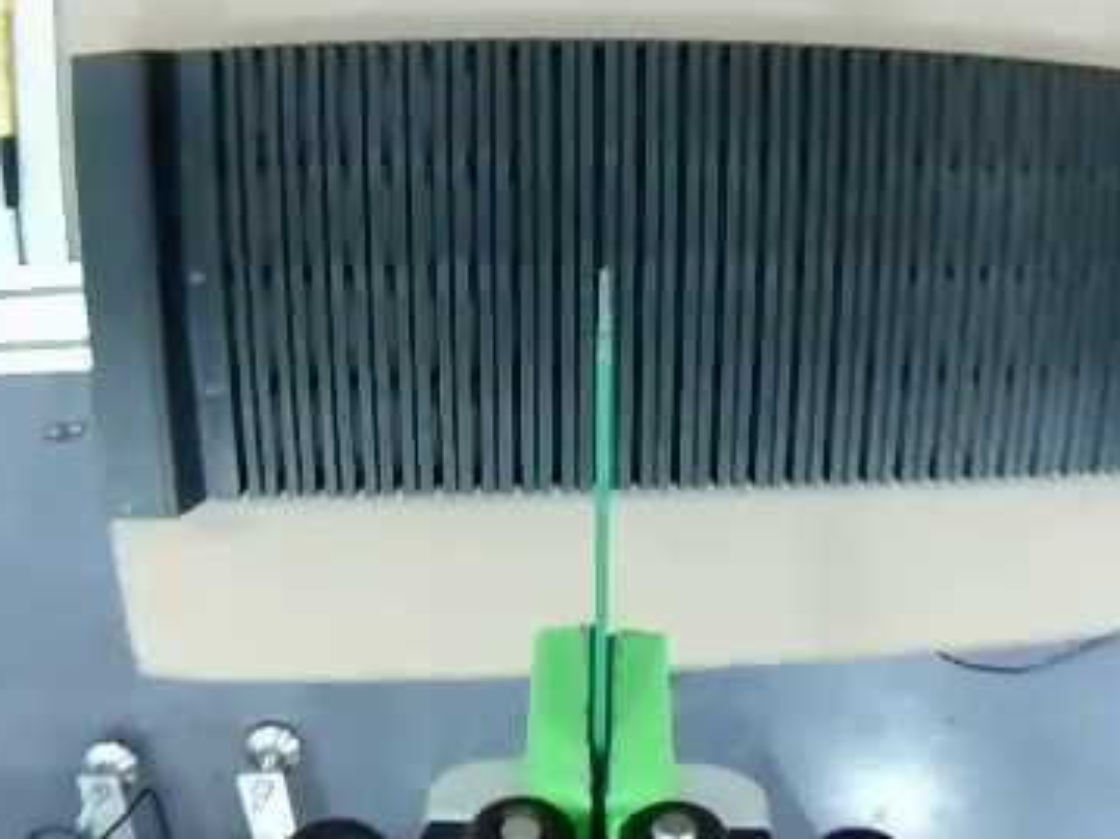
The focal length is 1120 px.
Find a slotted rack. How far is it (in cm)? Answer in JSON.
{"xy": [893, 272], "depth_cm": 43.2}
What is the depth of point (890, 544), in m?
0.483
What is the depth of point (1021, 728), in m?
1.594
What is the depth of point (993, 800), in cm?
162.5
